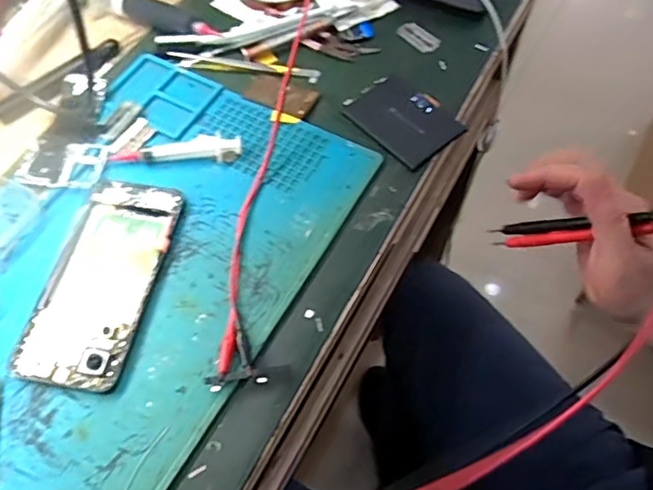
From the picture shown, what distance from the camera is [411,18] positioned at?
0.530 metres

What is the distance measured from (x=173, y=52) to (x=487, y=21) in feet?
0.930

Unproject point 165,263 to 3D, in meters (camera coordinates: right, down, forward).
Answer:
(-0.117, 0.013, 0.415)

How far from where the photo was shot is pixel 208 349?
1.255 ft

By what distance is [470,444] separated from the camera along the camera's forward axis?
2.734ft

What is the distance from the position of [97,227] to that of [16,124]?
0.452ft

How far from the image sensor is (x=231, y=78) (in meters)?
0.508

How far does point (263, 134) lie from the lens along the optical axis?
472 mm

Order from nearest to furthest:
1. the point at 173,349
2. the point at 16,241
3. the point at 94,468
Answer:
1. the point at 94,468
2. the point at 173,349
3. the point at 16,241

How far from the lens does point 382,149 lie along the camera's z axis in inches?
18.12

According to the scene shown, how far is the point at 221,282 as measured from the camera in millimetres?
406

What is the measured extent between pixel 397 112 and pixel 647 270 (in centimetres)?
22.3

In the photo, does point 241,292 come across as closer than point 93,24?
Yes

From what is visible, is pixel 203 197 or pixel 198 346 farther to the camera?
pixel 203 197

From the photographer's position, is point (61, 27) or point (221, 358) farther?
point (61, 27)

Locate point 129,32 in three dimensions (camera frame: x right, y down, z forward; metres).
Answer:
(-0.188, -0.202, 0.544)

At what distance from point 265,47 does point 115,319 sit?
27.5cm

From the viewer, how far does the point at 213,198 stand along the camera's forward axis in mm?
444

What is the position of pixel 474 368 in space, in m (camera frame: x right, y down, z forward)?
(0.211, 0.176, 0.814)

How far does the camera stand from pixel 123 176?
447mm

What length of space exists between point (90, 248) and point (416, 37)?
33.7 cm

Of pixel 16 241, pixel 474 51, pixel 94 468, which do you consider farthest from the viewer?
pixel 474 51

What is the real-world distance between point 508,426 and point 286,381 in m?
0.554
